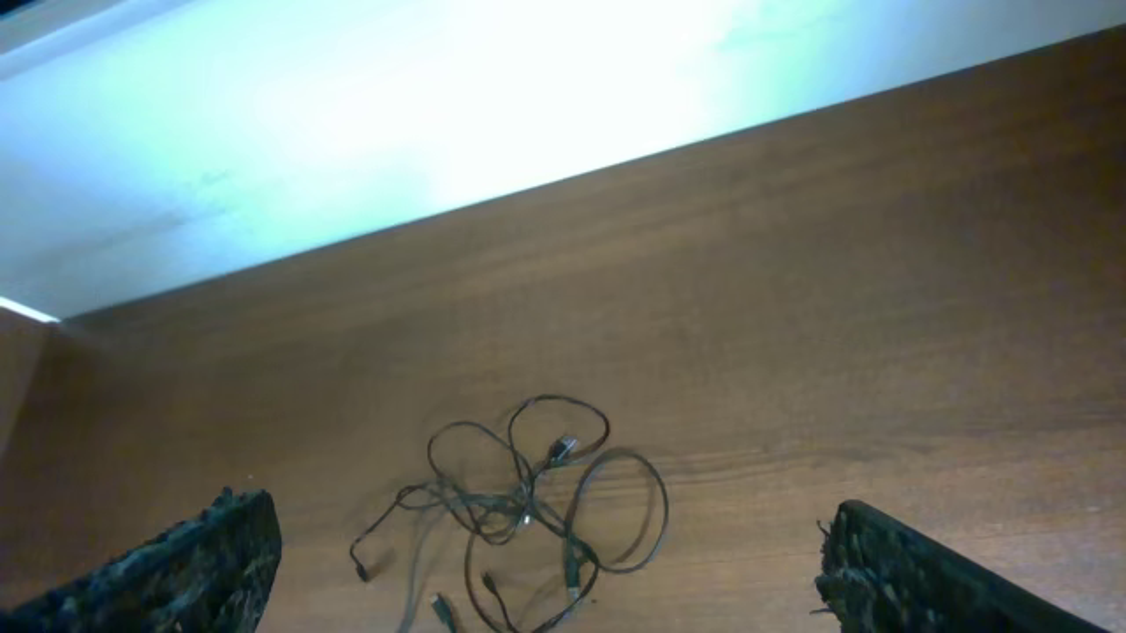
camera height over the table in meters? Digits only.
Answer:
0.582
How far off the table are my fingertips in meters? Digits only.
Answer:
0.487
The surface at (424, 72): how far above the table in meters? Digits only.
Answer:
0.217
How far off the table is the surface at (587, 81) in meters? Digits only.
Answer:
0.141
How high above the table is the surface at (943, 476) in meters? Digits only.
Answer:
0.000
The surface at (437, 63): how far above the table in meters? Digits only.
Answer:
0.221
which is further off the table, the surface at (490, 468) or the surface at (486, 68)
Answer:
surface at (486, 68)
